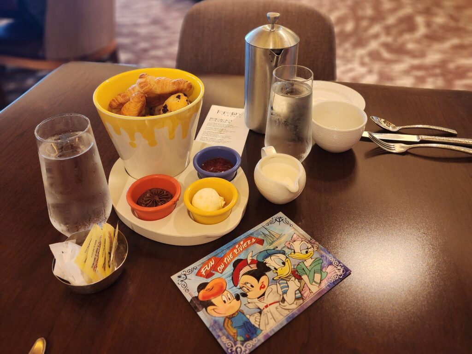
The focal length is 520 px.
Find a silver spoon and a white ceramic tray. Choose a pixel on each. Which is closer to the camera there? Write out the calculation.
Silver spoon: pixel (397, 129), depth ≈ 86.7 cm
White ceramic tray: pixel (179, 215), depth ≈ 68.3 cm
Compare the depths: 68.3 < 86.7
Closer: white ceramic tray
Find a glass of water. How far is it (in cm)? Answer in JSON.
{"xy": [72, 173], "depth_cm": 62.8}
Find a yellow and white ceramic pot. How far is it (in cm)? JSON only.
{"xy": [151, 131], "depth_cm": 68.1}
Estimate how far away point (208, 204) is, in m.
0.667
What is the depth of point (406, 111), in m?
0.921
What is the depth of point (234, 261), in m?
0.644
